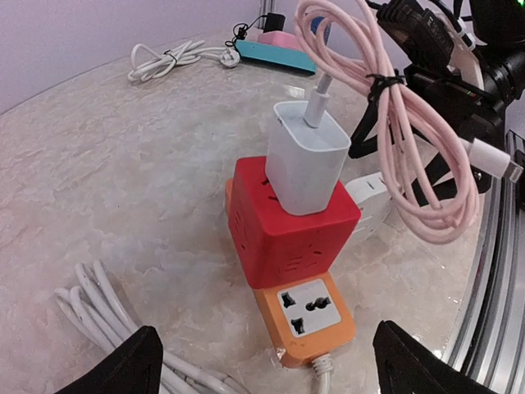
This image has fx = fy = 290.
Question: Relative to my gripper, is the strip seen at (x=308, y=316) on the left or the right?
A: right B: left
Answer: A

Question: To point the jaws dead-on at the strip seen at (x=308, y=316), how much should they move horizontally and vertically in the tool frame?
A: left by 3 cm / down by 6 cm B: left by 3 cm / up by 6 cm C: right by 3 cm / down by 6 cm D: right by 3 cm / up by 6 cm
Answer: C

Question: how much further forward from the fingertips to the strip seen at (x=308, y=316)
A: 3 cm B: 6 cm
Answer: B

